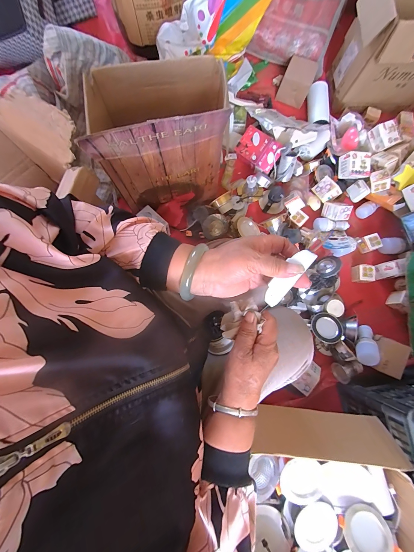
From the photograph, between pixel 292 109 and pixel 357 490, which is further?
pixel 292 109

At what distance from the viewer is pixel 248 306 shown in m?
0.314

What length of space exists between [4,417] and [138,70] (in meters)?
0.750

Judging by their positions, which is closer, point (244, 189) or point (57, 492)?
point (57, 492)

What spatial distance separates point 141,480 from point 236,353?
151mm

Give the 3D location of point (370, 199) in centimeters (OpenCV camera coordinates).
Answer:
(59.6, -27.9, 87.6)

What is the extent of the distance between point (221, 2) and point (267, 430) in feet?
4.559

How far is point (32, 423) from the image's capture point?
0.144 m

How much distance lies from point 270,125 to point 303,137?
0.124m

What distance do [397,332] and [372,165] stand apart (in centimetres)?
61.1

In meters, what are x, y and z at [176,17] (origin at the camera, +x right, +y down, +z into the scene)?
(-0.116, -0.960, 0.883)

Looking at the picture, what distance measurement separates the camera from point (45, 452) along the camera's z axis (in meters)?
0.145

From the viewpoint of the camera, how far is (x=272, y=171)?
35.51 inches

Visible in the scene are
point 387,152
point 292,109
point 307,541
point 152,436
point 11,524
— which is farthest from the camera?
point 292,109

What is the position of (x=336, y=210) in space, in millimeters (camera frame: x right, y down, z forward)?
(451, -228, 837)

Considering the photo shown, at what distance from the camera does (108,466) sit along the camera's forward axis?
169mm

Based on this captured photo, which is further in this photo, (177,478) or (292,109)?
(292,109)

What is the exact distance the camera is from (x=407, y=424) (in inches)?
21.43

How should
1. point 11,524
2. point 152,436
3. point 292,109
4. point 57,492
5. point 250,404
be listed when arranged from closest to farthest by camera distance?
point 11,524 → point 57,492 → point 152,436 → point 250,404 → point 292,109

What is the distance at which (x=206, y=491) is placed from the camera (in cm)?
25.3

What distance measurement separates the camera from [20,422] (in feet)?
0.457

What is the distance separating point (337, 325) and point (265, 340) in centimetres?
59.3

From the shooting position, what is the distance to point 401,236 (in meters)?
0.895
